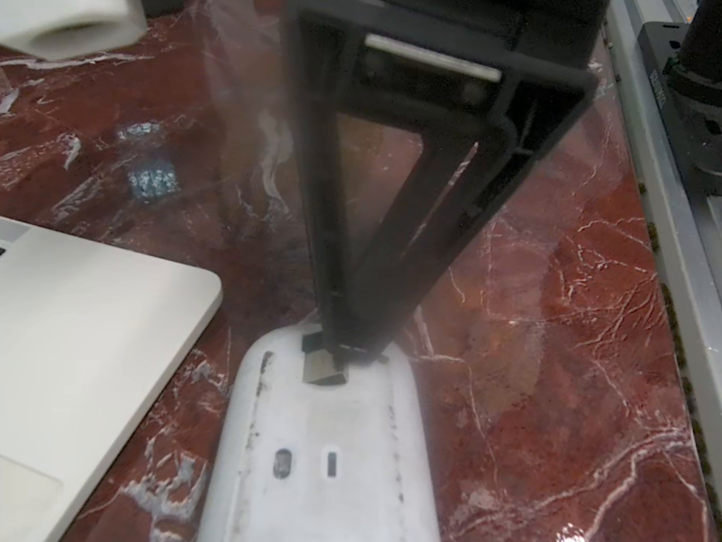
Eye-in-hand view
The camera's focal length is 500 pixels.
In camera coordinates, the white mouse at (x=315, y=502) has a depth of 4.0 inches.
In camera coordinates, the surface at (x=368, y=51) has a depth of 3.7 inches.
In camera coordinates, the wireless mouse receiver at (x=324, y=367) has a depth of 5.3 inches.
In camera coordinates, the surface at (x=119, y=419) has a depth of 5.3 inches.
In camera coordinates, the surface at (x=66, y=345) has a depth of 6.0 inches.
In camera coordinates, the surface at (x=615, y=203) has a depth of 9.6 inches.
